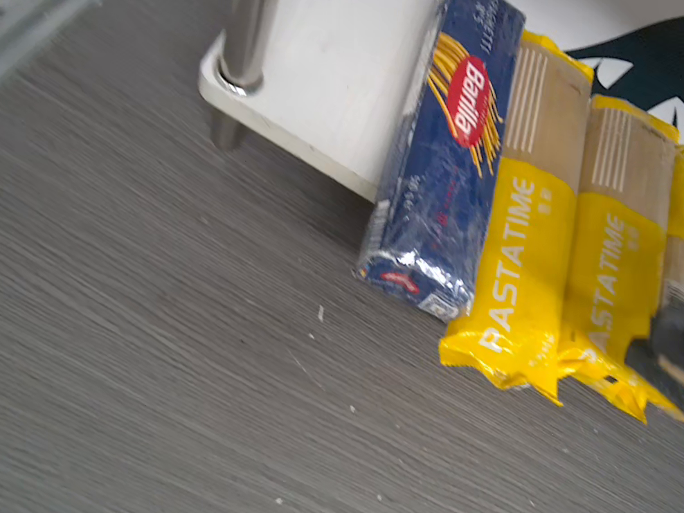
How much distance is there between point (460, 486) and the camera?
0.324 meters

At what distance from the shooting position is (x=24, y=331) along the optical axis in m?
0.269

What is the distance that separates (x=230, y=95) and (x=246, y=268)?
0.344 feet

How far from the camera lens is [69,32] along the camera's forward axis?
353mm

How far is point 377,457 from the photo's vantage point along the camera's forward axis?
311mm

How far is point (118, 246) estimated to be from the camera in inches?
12.04

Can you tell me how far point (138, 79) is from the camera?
1.172 ft

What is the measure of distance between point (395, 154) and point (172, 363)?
18.7 centimetres

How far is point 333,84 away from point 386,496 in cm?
26.8

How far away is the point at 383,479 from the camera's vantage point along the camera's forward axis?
30.6cm

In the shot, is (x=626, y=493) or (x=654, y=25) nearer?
(x=626, y=493)

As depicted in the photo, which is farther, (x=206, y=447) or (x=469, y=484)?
(x=469, y=484)

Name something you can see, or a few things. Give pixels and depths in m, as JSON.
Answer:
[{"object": "chrome post", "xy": [250, 5], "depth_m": 0.254}, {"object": "dark blue Barilla pack", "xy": [449, 149], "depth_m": 0.297}]

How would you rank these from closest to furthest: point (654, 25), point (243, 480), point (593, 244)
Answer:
point (243, 480)
point (593, 244)
point (654, 25)

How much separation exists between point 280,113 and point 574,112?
0.245 meters

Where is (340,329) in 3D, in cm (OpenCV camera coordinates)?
(0.0, 5.1, 34.0)

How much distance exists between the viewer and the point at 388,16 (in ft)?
1.252

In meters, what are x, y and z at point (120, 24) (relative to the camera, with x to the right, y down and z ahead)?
(-0.162, -0.158, 0.369)
